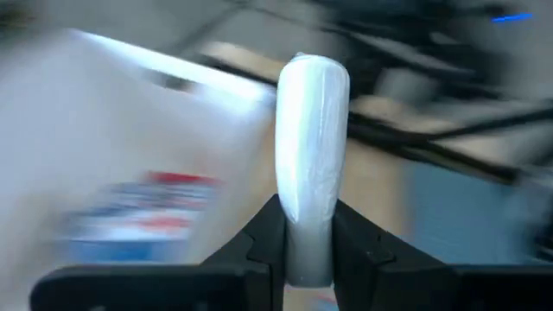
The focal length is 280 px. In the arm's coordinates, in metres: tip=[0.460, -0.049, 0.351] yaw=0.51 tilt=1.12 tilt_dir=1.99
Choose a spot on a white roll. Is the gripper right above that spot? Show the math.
White roll: pixel (312, 137)
Where the gripper would land: (304, 207)
Error right in the image ≈ -0.007 m, after correcting for the viewing angle (in raw pixels, the point is right of the landing spot)
Error up in the image ≈ 0.000 m
Image right, in the arm's axes = (cos(yaw), sin(yaw)) = (cos(0.51), sin(0.51)) = (0.873, 0.488)
Image up, in the arm's axes = (-sin(yaw), cos(yaw)) = (-0.488, 0.873)
Move = error right × image right + error up × image up = -0.007 × (0.873, 0.488) + 0.000 × (-0.488, 0.873) = (-0.006, -0.003) m
Target = tip + move = (0.460, -0.049) + (-0.006, -0.003) = (0.454, -0.052) m
Distance to move = √((-0.006)² + (-0.003)²) = 0.007 m
Lined up (within 0.02 m)? 0.007 < 0.02, so yes
